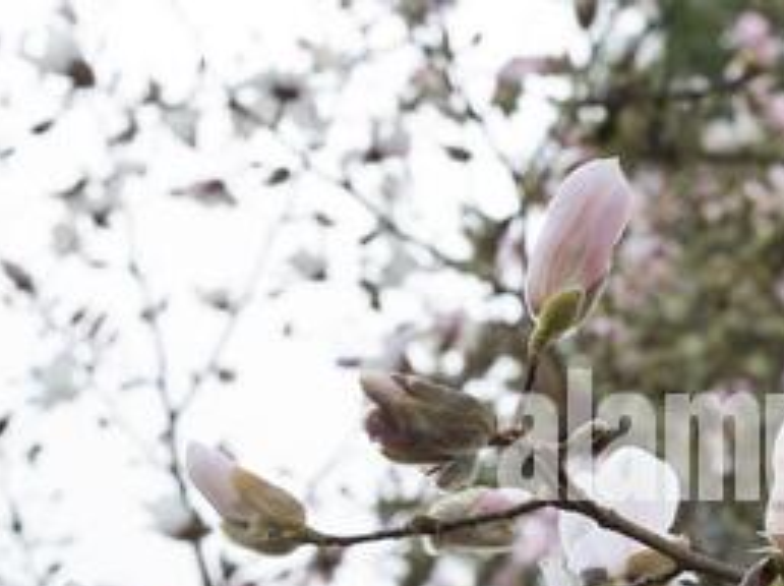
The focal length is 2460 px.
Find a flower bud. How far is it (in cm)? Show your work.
Location: (575, 248)
Endpoints: (538, 346), (608, 160)
Apparent span = sqrt((608 - 538)**2 + (346 - 160)**2) = 199 px
Actual span ~ 5.9 cm
Distance from the camera = focal length * actual span / apparent span = 2460 * 5.9 / 199 = 72.9 cm
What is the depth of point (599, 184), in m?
0.73
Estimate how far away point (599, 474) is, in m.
0.73
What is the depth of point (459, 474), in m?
0.71
